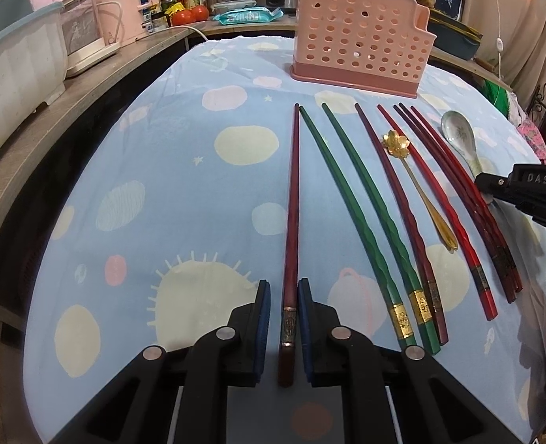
Which object, the holder at <362, 43> or the point at <304, 380>, has more distance to the camera?
the holder at <362, 43>

How far does the chopstick at <292, 221> lie from the point of view of this shot?
about 5.8 inches

How far does the point at <126, 273> lie from the point of view of this shot?
about 5.0 inches

Which has the larger distance to the camera, the point at <325, 52> or the point at <119, 195>?
the point at <325, 52>

